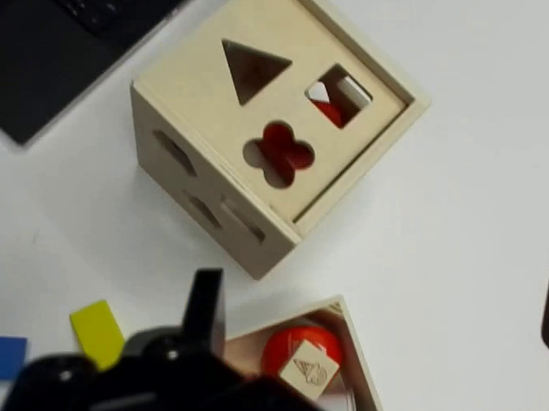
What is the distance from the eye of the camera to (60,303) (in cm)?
45.3

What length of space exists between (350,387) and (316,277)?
0.314 ft

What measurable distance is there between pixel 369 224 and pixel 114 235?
8.55 inches

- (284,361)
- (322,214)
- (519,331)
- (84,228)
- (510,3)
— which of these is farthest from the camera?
(510,3)

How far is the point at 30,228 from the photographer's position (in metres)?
0.464

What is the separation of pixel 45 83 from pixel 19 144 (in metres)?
0.056

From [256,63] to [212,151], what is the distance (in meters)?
0.085

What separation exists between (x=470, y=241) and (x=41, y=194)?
37.0cm

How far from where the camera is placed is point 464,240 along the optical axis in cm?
53.7

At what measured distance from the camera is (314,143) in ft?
1.273

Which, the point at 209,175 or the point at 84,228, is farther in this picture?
the point at 84,228

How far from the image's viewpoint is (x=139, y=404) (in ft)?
0.362

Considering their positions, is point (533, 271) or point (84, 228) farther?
point (533, 271)

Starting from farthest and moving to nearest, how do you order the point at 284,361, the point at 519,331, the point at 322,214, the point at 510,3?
the point at 510,3 > the point at 519,331 > the point at 284,361 > the point at 322,214

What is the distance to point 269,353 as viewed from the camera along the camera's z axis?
441 millimetres

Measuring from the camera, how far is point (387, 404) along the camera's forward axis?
0.483 meters

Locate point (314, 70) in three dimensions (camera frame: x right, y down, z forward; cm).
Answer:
(2.7, -9.1, 40.5)

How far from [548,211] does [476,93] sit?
132 mm

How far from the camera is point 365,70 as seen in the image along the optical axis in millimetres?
414

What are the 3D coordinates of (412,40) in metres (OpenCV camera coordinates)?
(0.134, -0.160, 0.583)

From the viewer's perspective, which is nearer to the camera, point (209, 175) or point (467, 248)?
point (209, 175)

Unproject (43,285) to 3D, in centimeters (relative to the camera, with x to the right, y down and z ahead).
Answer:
(-17.7, 6.2, 45.4)

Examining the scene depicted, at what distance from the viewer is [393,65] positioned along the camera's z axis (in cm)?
41.1
